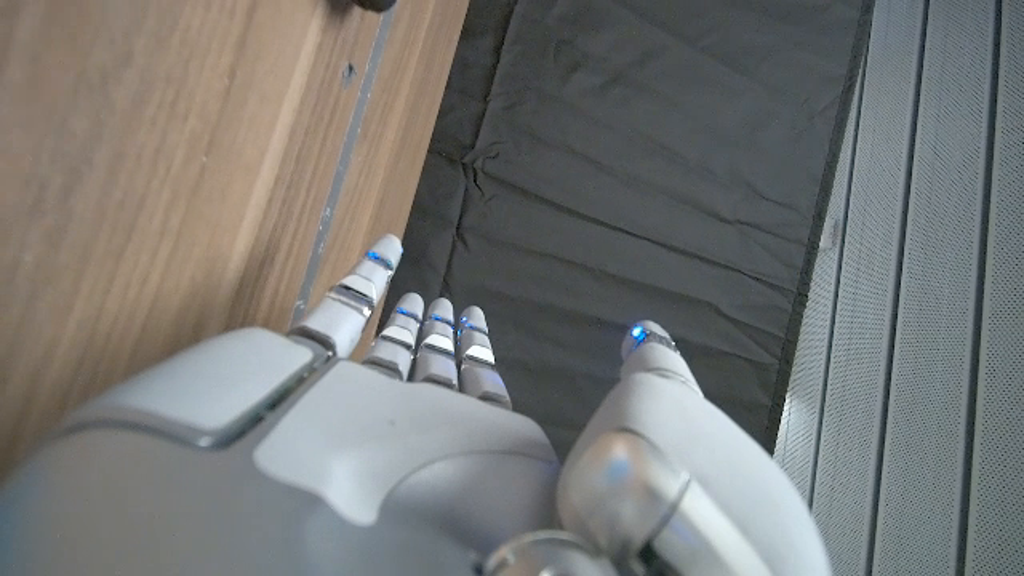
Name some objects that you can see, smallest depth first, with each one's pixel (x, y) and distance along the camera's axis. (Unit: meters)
1. wooden cabinet: [175, 175], 0.125 m
2. black fabric sheet: [592, 170], 0.688 m
3. grey perforated metal panel: [845, 482], 1.223 m
4. grey perforated metal panel: [796, 450], 1.404 m

